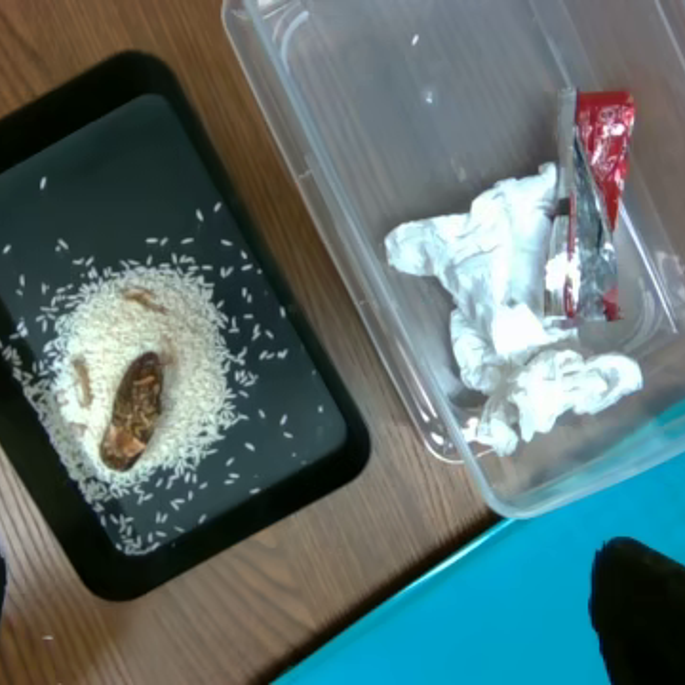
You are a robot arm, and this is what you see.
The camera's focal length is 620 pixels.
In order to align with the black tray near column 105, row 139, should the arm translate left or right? Going by the photo, left.
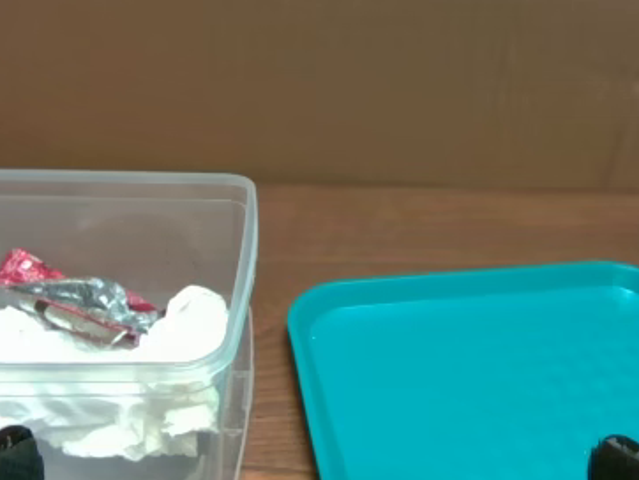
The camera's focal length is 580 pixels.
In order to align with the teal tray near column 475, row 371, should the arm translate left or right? Going by the photo, right.
